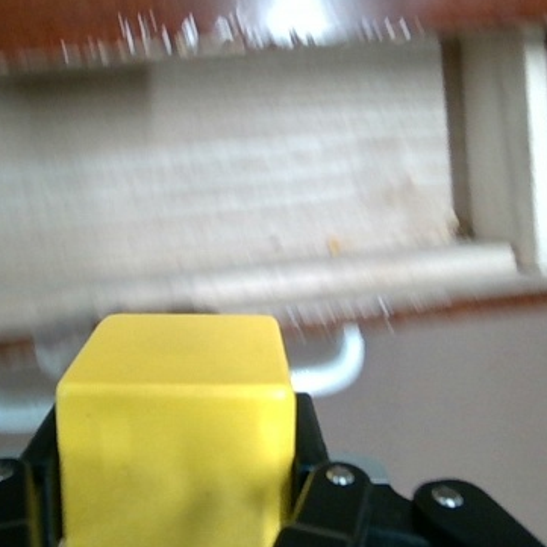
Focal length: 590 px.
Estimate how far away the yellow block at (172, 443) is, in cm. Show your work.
Real size: about 4.9 cm
Edge pixels: (59, 443), (293, 443)
Size in the image = 293 - 59 = 234 px
Distance = focal length * real size / size in the image = 590 * 4.9 / 234 = 12.4 cm
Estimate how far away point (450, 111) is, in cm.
28.1
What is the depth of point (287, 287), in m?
0.237
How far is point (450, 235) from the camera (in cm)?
28.3
